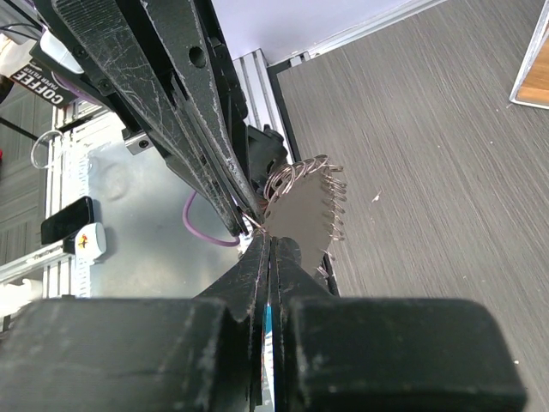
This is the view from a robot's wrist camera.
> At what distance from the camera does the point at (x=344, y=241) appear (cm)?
52.9 centimetres
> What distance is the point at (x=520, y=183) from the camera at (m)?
0.472 metres
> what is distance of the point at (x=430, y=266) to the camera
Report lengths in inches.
18.8 inches
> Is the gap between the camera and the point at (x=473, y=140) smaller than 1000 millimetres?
Yes
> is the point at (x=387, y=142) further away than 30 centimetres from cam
Yes
